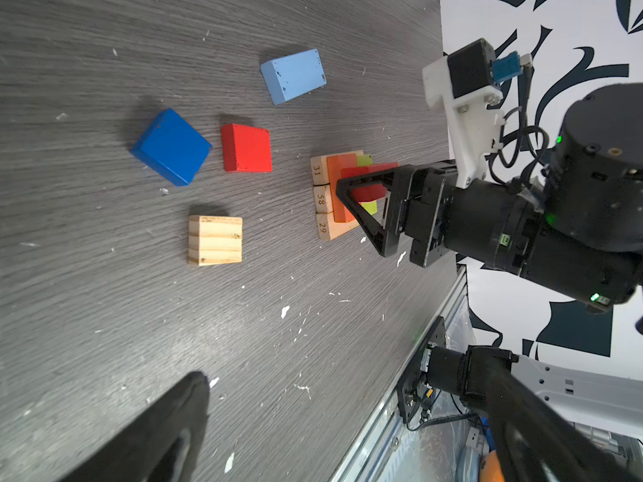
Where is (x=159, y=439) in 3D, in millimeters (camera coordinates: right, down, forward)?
(-40, 46, 78)

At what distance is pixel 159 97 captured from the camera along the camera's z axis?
6.81 inches

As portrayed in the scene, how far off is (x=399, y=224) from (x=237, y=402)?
0.564ft

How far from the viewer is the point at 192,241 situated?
18.8 centimetres

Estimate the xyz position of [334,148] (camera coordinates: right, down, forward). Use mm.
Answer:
(15, -91, 299)

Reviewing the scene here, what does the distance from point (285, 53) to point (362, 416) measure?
380 mm

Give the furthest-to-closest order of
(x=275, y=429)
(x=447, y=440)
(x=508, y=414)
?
(x=447, y=440) → (x=275, y=429) → (x=508, y=414)

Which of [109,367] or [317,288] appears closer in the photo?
[109,367]

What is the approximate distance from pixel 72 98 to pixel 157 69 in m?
0.05

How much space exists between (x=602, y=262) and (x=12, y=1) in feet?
1.02

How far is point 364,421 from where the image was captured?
36.5 centimetres

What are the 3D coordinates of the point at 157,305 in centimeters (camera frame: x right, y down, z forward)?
(-9.5, 3.5, 18.0)

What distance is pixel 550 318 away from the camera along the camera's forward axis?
2.062ft

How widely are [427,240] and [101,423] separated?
0.683ft

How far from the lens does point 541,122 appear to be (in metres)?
0.53

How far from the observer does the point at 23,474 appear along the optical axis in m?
0.14

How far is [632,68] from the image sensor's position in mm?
436

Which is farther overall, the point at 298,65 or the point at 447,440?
the point at 447,440

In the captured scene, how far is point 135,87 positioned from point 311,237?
16.6 centimetres

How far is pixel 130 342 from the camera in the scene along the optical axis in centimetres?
17.1

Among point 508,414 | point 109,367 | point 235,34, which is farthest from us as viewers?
point 235,34

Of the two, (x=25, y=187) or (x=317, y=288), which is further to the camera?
(x=317, y=288)

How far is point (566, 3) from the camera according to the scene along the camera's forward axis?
0.46 metres
